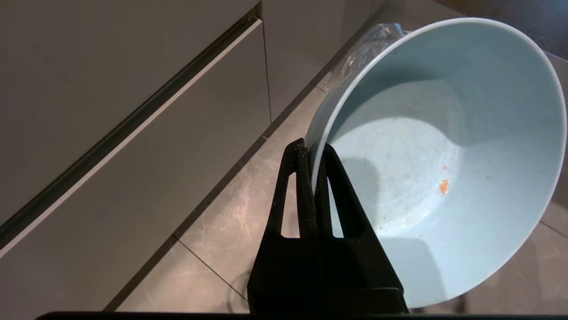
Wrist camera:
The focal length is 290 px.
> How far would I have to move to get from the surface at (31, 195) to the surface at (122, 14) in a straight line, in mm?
200
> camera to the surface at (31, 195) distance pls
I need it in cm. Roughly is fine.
29
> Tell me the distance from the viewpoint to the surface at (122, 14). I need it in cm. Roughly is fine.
26
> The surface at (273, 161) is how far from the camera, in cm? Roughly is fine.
80
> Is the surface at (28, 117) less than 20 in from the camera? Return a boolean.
true
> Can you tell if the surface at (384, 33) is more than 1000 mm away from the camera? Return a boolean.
false
